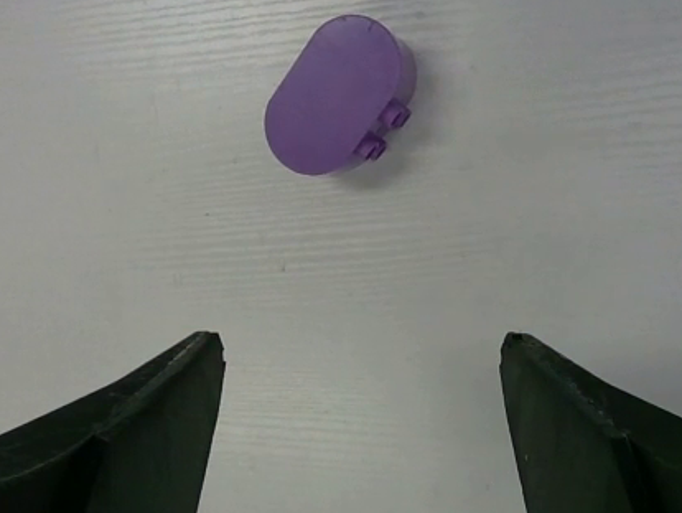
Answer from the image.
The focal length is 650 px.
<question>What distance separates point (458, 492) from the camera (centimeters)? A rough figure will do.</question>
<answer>28</answer>
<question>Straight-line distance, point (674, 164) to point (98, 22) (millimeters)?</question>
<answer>253</answer>
